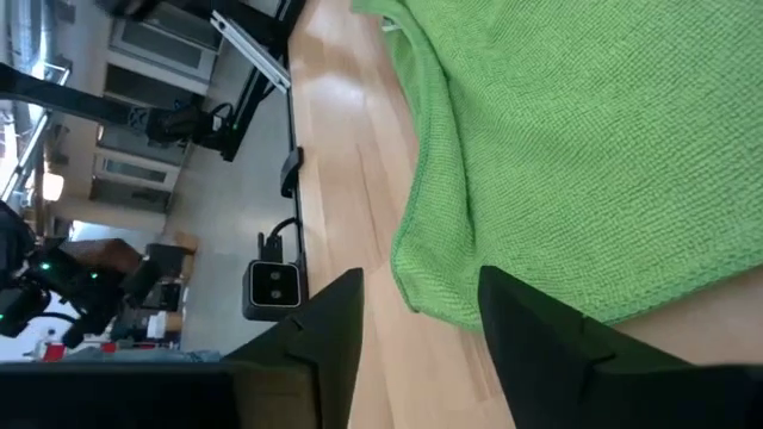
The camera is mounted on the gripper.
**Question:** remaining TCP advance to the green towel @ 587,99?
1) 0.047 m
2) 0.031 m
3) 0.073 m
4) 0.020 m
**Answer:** 3) 0.073 m

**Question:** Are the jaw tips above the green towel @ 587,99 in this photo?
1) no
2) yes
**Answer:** 1) no

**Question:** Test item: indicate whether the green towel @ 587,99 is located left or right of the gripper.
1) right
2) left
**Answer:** 1) right

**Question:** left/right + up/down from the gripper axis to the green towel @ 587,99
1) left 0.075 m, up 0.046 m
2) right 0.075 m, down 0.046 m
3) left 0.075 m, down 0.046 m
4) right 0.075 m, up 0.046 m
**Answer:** 4) right 0.075 m, up 0.046 m

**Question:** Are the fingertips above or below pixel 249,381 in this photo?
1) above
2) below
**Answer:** 1) above

